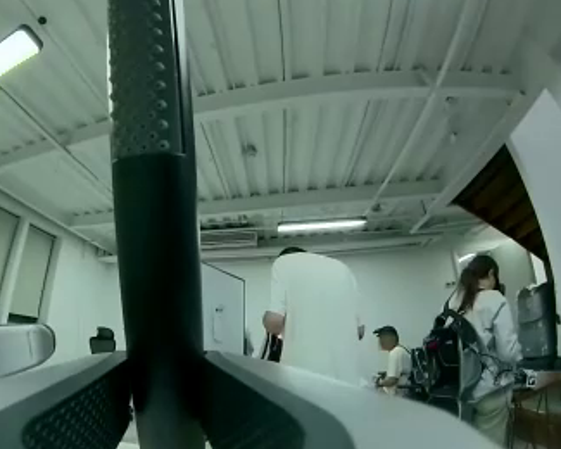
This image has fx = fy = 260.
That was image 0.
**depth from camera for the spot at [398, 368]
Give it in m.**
2.64

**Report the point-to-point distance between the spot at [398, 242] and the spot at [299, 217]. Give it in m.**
1.65

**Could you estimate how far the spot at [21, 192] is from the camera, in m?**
2.22

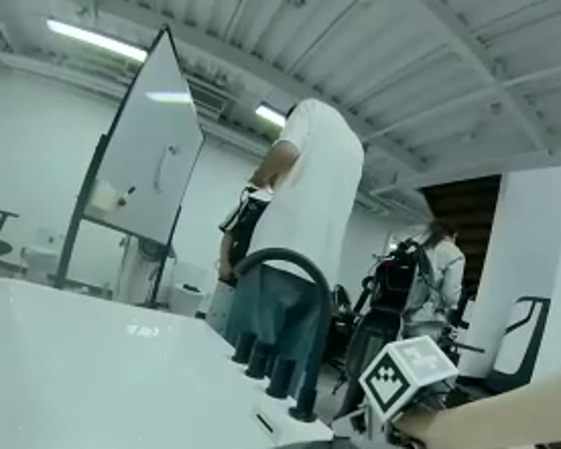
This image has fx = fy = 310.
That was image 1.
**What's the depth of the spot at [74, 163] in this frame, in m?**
3.50

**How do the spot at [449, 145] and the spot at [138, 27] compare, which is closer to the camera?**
spot at [138, 27]

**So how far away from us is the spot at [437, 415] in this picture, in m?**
0.31

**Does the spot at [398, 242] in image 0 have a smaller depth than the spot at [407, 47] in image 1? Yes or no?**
No

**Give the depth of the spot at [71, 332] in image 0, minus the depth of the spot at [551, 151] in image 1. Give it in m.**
0.91

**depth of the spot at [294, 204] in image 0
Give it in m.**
3.34

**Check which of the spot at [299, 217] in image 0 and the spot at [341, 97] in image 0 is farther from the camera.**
spot at [299, 217] in image 0

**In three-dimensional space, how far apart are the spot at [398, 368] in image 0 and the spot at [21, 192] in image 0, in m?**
4.94

